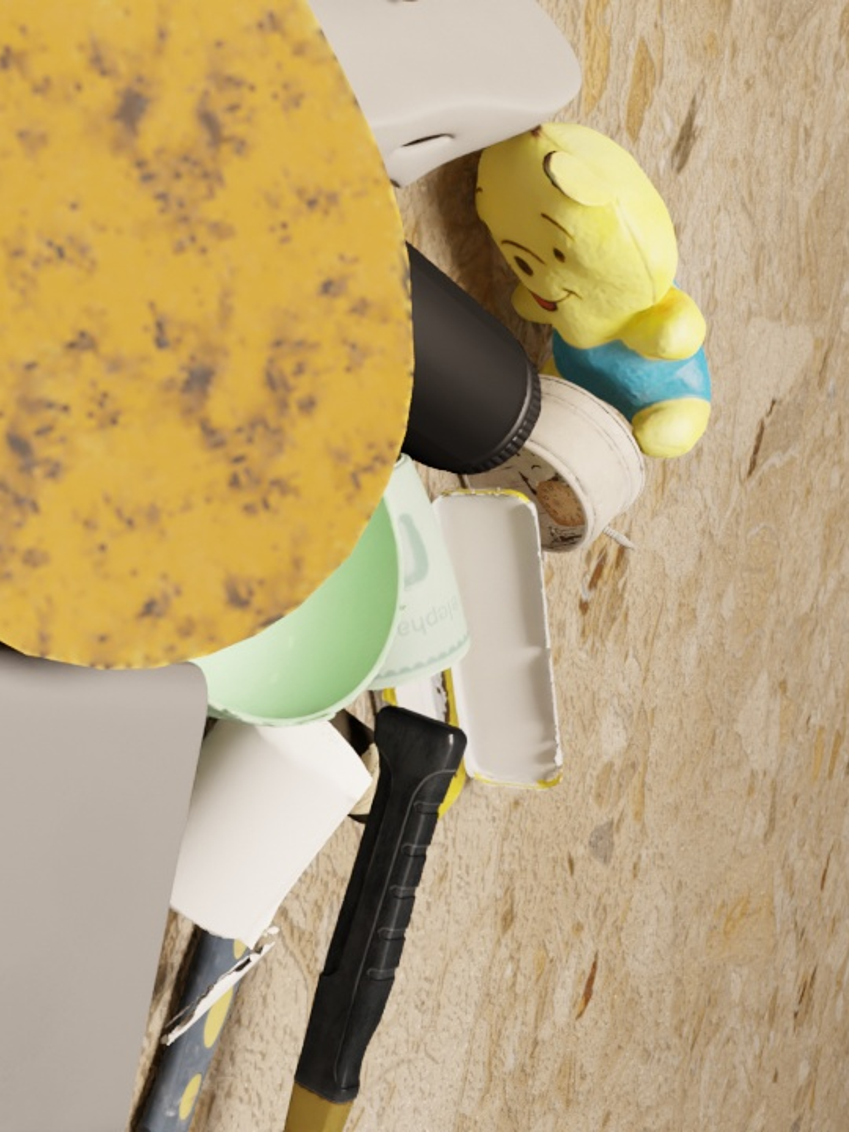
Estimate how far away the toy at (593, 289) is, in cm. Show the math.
Endpoints: (542, 124), (671, 459)
Physical span ≈ 20.1 cm
Apparent span = √((671 - 542)² + (459 - 124)²) = 359 px
Focal length ≈ 1440 px
Depth = focal length · physical span / apparent span = 1440 · 20.1 / 359 = 80.6 cm
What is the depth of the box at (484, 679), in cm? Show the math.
Endpoints: (463, 489), (493, 785)
Physical span ≈ 17.5 cm
Apparent span = √((493 - 463)² + (785 - 489)²) = 298 px
Depth = focal length · physical span / apparent span = 1440 · 17.5 / 298 = 84.6 cm
